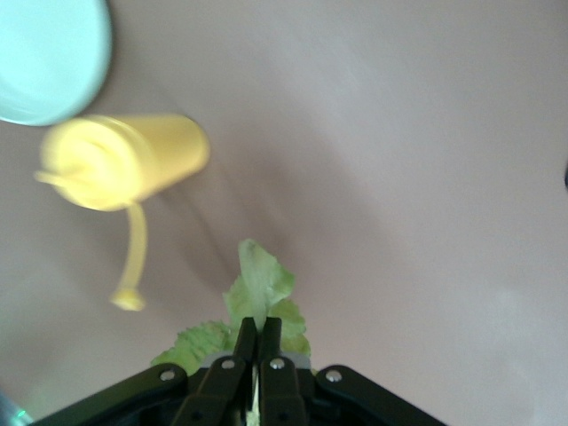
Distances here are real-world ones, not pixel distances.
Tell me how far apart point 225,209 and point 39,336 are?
0.341 m

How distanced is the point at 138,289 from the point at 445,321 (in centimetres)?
39.5

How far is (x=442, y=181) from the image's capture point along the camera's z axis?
14.86 inches

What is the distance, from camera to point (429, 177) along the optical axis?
377mm

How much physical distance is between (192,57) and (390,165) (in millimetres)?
242

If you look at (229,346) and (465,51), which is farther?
(465,51)

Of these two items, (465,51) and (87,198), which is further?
(465,51)

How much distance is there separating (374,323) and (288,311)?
298mm

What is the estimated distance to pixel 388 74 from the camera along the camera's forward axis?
350 millimetres

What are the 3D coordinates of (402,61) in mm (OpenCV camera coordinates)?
(118, -155, 346)

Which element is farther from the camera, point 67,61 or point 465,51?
point 67,61

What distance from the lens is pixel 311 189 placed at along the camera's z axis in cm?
39.1

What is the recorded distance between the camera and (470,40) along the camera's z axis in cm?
33.6

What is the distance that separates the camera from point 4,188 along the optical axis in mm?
422

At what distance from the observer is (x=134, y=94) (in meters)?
0.376

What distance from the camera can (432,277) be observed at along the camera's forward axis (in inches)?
16.20

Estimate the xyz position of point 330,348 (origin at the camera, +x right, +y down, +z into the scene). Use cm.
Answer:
(5.9, 17.6, 45.1)
